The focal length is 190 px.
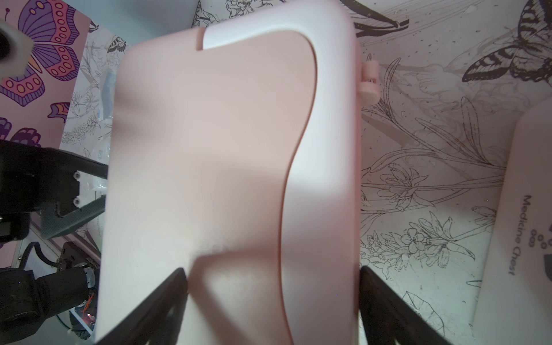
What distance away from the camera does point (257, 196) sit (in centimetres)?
8.7

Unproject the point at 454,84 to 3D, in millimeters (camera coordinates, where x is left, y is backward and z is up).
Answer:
(-182, -191, 77)

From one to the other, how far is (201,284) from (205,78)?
9.8cm

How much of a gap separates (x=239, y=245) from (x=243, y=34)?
95 mm

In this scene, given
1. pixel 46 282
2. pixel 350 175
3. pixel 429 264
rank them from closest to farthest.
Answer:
pixel 350 175 → pixel 429 264 → pixel 46 282

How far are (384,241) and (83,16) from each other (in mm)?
792

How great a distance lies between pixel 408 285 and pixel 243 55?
23.9cm

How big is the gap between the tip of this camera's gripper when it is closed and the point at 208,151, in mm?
67

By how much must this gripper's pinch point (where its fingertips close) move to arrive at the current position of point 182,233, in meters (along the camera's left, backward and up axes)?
(0.046, -0.006, 0.020)

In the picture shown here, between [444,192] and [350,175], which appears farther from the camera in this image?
[444,192]

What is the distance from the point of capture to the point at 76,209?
16.1 cm

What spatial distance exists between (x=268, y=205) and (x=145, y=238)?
3.03 inches

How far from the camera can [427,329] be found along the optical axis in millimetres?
60

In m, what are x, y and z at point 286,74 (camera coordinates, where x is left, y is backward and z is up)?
(-0.007, -0.085, 0.038)

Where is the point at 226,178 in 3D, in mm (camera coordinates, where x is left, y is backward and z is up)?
(21, -93, -4)

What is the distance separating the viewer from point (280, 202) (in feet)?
0.274

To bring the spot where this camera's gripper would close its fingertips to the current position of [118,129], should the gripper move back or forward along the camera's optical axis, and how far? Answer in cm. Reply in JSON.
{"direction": "forward", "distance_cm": 2.6}

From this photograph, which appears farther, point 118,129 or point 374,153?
point 374,153

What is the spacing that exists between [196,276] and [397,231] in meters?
0.196

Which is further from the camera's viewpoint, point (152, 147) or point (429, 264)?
point (429, 264)

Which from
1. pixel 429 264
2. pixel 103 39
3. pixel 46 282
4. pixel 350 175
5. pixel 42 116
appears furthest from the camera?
pixel 42 116

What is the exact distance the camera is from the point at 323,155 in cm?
7.8

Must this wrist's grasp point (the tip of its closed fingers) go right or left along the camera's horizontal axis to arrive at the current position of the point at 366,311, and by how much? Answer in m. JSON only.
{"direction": "right", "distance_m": 0.043}

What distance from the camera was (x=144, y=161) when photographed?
0.113 m

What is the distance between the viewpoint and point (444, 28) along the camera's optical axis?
0.651 feet

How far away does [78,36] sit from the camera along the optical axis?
1.634 feet

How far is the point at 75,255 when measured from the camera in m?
0.389
